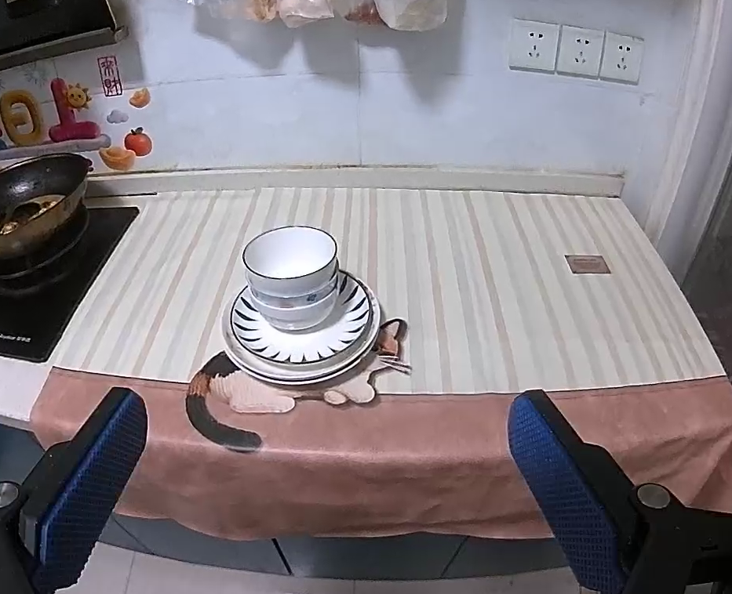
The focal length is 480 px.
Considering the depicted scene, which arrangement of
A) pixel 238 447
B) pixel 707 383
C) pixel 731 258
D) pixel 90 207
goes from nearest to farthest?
pixel 238 447, pixel 707 383, pixel 731 258, pixel 90 207

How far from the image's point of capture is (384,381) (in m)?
0.622

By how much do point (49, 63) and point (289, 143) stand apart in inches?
22.34

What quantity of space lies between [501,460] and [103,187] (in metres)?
0.994

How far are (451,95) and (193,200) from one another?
0.564 metres

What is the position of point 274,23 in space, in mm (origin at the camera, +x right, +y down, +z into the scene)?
(-157, -490, 756)

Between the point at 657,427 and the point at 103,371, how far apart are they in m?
0.774

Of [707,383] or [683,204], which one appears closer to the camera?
[707,383]

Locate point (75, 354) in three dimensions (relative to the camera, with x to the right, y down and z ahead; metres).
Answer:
(-0.429, 0.094, 0.625)

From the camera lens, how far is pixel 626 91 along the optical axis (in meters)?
0.814

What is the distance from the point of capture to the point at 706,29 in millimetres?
655

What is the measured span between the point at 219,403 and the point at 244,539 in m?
0.256

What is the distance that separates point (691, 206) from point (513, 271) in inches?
18.09

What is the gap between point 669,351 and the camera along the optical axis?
658mm

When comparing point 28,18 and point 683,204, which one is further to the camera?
point 683,204

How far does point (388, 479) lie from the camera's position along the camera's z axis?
0.543 meters

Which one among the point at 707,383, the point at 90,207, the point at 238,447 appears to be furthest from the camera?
the point at 90,207

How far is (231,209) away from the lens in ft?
3.029

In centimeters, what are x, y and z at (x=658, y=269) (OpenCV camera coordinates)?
(56.1, -4.0, 80.1)

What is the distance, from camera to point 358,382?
0.600 m

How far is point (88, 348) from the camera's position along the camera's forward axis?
637mm

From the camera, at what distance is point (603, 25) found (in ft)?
2.371

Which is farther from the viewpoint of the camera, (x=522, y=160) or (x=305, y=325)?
(x=522, y=160)
